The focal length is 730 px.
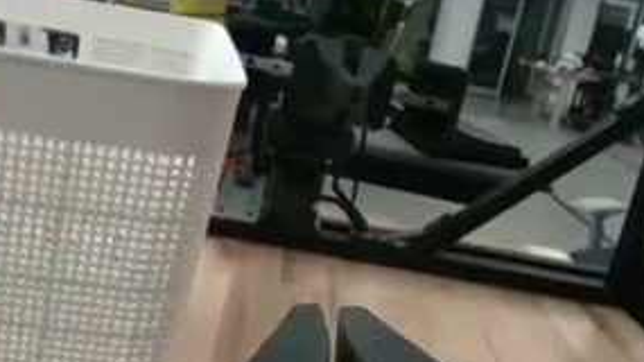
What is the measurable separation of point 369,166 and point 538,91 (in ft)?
13.339

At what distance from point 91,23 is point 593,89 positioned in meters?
4.761

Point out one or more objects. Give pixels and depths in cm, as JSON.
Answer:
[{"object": "bin", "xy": [46, 250], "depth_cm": 21.8}]

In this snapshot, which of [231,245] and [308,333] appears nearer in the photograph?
[308,333]

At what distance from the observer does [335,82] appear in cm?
54.2

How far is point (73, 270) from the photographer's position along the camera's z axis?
0.221m

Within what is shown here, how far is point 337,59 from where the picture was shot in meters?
0.545

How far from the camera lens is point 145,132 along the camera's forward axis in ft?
0.689

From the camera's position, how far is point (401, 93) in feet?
1.935

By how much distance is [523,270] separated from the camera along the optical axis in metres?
0.861

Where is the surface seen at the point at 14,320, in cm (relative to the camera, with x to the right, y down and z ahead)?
(-9.7, 4.4, 22.2)

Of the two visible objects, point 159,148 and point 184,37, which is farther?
point 184,37

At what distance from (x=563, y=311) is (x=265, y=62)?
0.450 m

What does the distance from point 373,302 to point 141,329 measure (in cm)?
49.2

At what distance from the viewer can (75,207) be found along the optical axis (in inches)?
8.36

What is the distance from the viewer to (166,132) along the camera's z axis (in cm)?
21.2

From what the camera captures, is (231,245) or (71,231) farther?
(231,245)

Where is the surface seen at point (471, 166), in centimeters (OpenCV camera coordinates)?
(22.2, -2.1, 112.6)
